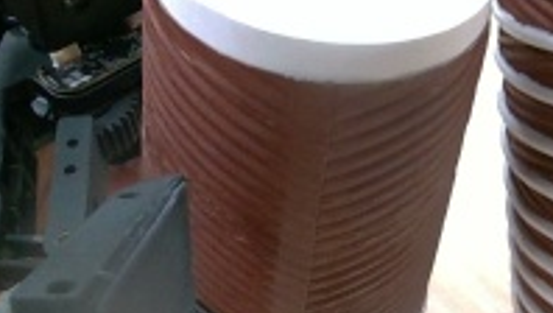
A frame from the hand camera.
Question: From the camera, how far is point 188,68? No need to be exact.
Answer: 10 cm

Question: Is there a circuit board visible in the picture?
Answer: Yes, there is.

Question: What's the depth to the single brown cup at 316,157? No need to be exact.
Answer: 10 cm

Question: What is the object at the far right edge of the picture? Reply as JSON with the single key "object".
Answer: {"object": "stack of brown cups with white rims"}

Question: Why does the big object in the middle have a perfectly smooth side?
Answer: Its side is not smooth; it is covered in ridges.

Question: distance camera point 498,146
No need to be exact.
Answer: 39 cm

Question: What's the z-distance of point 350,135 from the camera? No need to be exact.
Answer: 10 cm

